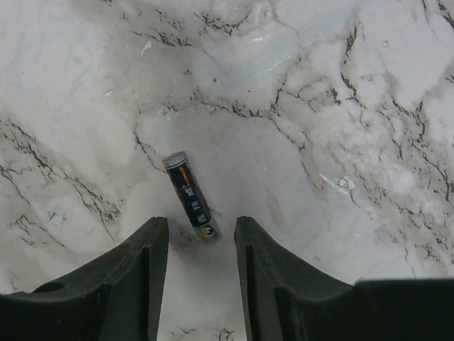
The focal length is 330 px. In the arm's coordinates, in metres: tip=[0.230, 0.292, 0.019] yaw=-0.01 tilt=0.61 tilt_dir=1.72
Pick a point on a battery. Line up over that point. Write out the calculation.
Battery: at (177, 164)
Where the gripper would land: (202, 222)
Gap right in the picture ≈ -0.010 m
Gap up in the picture ≈ 0.028 m
Picture right, in the arm's axes = (cos(yaw), sin(yaw)) = (cos(-0.01), sin(-0.01)) = (1.000, -0.010)
Picture up, in the arm's axes = (-sin(yaw), cos(yaw)) = (0.010, 1.000)
Move = gap right × picture right + gap up × picture up = -0.010 × (1.000, -0.010) + 0.028 × (0.010, 1.000) = (-0.010, 0.028) m
Target = tip + move = (0.230, 0.292) + (-0.010, 0.028) = (0.220, 0.320) m
Distance to move = √((-0.010)² + 0.028²) = 0.030 m
Lined up before moving (within 0.02 m)? 0.030 ≥ 0.02, so no
